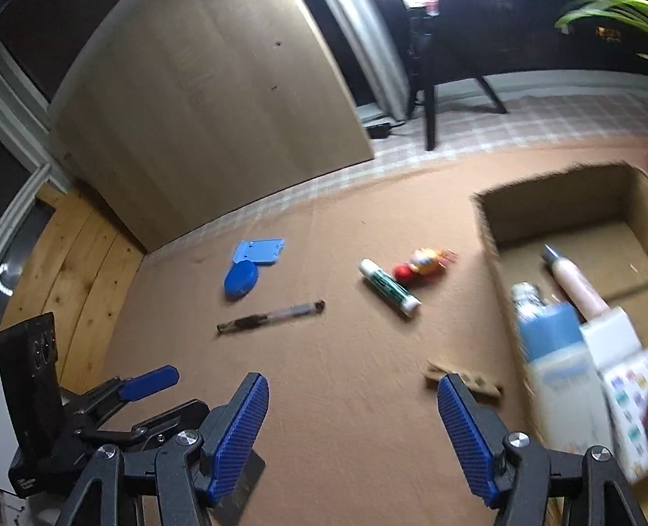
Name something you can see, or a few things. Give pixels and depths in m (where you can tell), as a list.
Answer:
- small red-and-yellow toy (424, 263): 0.246 m
- pen (271, 317): 0.322 m
- glue stick (389, 288): 0.257 m
- small brown clip (468, 381)
- blue flat plate (259, 252): 0.395 m
- blue round lid (241, 278): 0.371 m

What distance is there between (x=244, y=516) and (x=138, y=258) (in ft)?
2.074

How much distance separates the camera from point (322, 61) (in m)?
0.325

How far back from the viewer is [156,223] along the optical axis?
0.572 metres

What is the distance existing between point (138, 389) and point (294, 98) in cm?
38.3

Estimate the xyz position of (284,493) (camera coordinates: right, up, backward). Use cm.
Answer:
(-3.9, -19.4, -20.3)

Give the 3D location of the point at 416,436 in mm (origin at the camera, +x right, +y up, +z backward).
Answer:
(66, -126, -188)

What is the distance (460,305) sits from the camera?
230 millimetres

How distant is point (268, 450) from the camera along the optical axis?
23.4 centimetres

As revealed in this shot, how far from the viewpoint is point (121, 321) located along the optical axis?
0.540 metres

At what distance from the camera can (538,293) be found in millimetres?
186

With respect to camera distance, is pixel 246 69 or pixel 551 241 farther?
pixel 246 69

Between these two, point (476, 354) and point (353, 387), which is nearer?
point (476, 354)

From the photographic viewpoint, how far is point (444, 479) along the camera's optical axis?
0.158m

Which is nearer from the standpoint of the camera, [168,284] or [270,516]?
[270,516]

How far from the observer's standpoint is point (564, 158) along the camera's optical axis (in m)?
0.256

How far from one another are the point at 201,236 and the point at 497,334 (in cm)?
50.3

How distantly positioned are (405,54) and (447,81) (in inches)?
3.52
